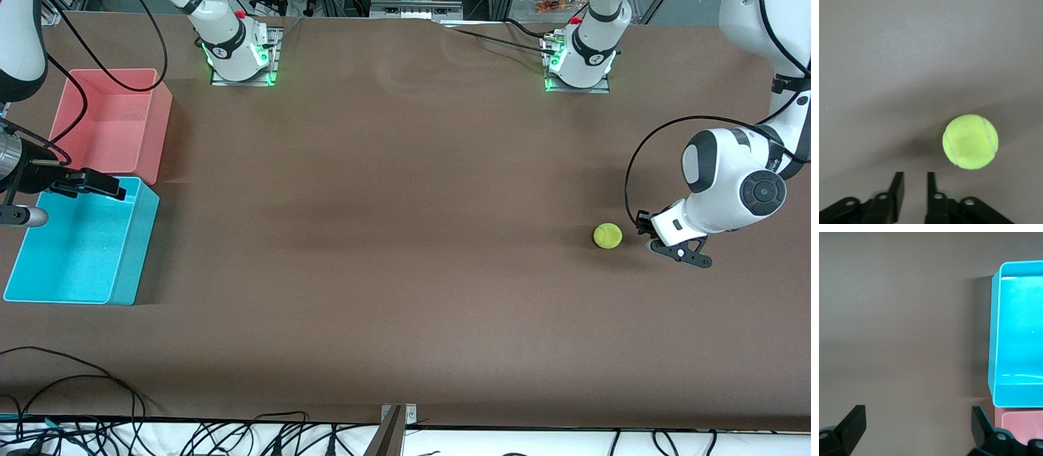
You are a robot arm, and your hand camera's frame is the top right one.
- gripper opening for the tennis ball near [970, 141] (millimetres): 64
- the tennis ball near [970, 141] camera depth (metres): 0.20
